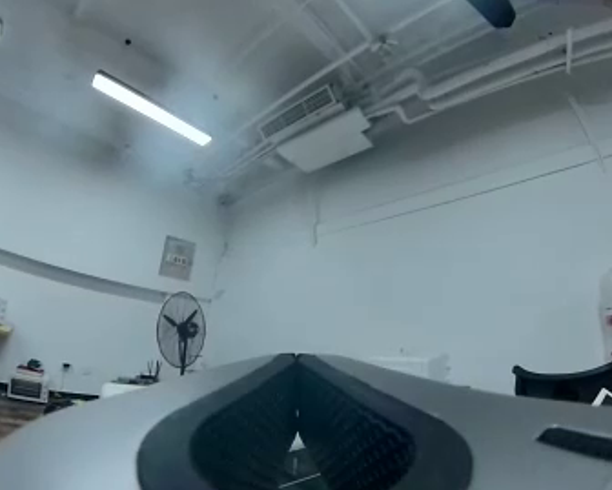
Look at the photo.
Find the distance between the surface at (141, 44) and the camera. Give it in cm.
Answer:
about 201.7 centimeters
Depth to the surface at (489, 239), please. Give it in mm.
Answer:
about 1955 millimeters
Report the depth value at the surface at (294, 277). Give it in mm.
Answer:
about 3209 millimeters
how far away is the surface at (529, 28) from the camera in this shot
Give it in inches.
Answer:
about 66.9 inches
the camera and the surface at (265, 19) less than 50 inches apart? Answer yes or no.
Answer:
no
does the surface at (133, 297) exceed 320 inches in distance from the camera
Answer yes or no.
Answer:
no
